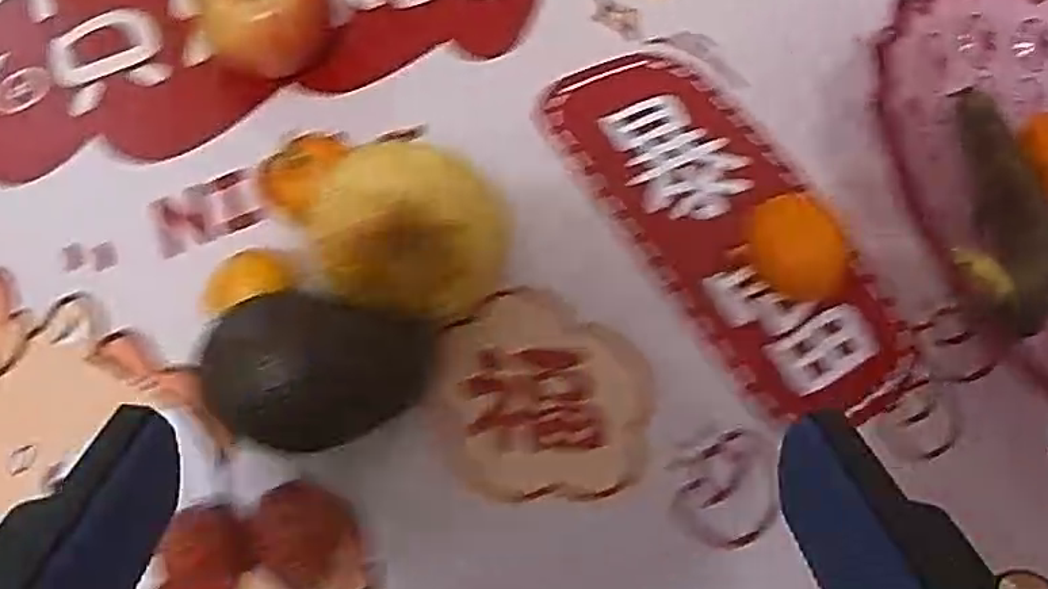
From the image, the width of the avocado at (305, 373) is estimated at 5 cm.
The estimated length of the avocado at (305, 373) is 7 cm.
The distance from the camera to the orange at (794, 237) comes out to 31 cm.
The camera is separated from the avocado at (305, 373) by 26 cm.
